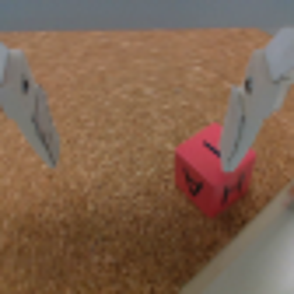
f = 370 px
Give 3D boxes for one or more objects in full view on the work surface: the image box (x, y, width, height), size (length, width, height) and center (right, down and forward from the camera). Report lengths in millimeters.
1. red letter cube: [175, 122, 81, 95], [37, 34, 36], [40, 16, 225] mm

